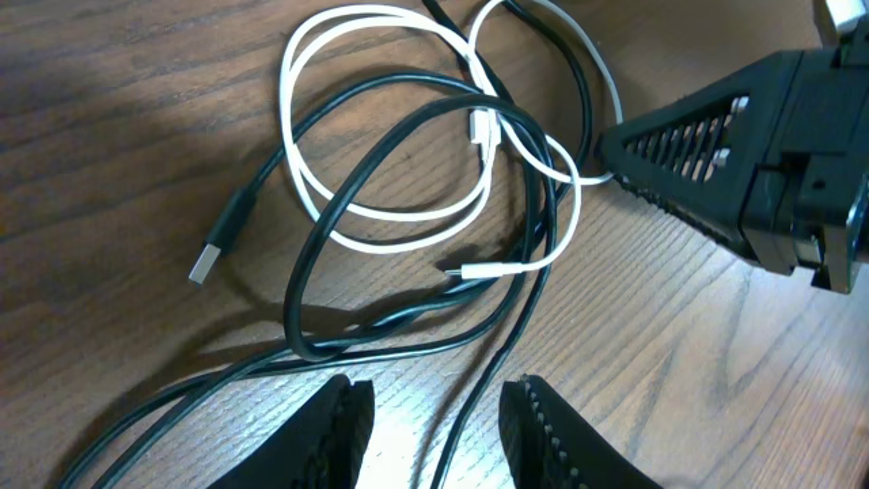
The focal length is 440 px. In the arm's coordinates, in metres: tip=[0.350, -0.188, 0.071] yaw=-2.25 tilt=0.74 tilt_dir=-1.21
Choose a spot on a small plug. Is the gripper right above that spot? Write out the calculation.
Small plug: pixel (222, 237)
Spot straight below the gripper: (347, 365)
Offset right in the picture ≈ -0.046 m
Offset up in the picture ≈ 0.044 m
Picture right, in the arm's axes = (cos(yaw), sin(yaw)) = (cos(-2.25), sin(-2.25)) = (-0.628, -0.778)
Picture up, in the arm's axes = (-sin(yaw), cos(yaw)) = (0.778, -0.628)
Move = offset right * picture right + offset up * picture up = -0.046 * (-0.628, -0.778) + 0.044 * (0.778, -0.628) = (0.063, 0.008) m
Target = tip + move = (0.350, -0.188) + (0.063, 0.008) = (0.413, -0.180) m
Length of the move = sqrt(0.063^2 + 0.008^2) = 0.064 m
Lined up (within 0.02 m)? 0.064 >= 0.02, so no
